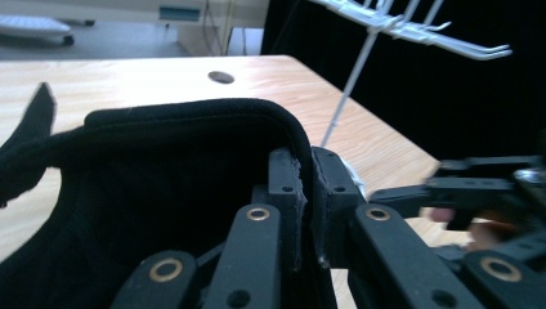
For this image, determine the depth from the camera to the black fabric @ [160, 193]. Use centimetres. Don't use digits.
fifteen centimetres
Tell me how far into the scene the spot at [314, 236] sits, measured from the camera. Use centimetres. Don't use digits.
nine centimetres
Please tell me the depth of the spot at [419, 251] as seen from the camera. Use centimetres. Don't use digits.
six centimetres
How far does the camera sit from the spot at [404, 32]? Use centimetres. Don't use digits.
twenty-two centimetres
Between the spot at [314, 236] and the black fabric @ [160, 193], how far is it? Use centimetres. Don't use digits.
nine centimetres
